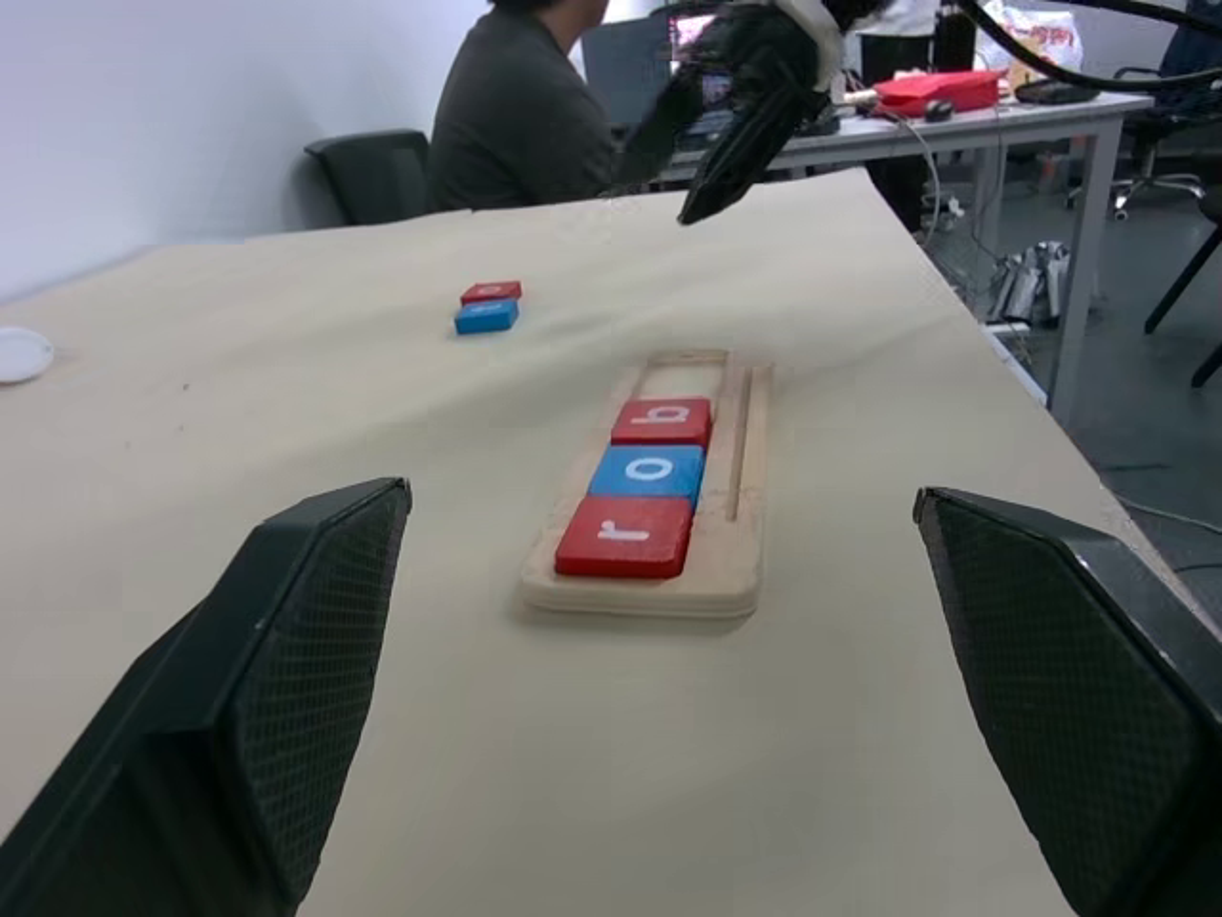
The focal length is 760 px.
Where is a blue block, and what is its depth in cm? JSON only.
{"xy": [631, 469], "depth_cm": 23.9}
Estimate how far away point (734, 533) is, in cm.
21.0
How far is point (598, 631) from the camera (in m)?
0.19
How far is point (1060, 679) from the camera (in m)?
0.07
